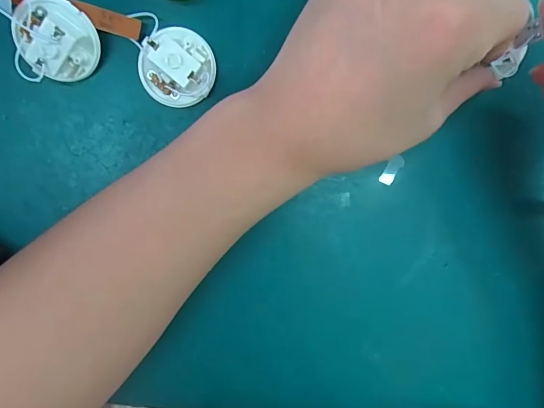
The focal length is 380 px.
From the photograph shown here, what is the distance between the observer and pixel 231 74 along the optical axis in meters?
0.205

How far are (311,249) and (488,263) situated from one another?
10.7 cm

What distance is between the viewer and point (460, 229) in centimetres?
22.6

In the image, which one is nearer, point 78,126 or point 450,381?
point 78,126

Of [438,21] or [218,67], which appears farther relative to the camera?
[218,67]

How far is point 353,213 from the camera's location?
0.220 metres

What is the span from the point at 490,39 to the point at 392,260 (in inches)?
5.03

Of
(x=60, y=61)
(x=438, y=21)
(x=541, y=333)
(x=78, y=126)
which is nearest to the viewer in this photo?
(x=438, y=21)

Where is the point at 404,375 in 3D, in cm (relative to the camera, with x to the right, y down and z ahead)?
(8.2, 10.7, 23.8)

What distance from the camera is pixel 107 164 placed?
206mm

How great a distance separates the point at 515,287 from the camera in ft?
0.757

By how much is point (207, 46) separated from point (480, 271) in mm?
202

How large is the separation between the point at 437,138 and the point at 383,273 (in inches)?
3.31

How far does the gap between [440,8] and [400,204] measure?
0.116 meters

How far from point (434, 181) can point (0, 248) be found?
24.2 cm

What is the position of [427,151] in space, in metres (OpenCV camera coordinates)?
(0.089, -0.030, 0.218)

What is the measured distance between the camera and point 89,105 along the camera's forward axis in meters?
0.203

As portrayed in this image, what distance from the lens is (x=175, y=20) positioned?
0.195 metres

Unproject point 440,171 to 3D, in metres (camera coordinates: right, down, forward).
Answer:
(0.098, -0.019, 0.221)

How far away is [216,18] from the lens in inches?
7.81

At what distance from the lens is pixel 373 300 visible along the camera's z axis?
0.229 metres

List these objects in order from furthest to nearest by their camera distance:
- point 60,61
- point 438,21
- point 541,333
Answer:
point 541,333
point 60,61
point 438,21
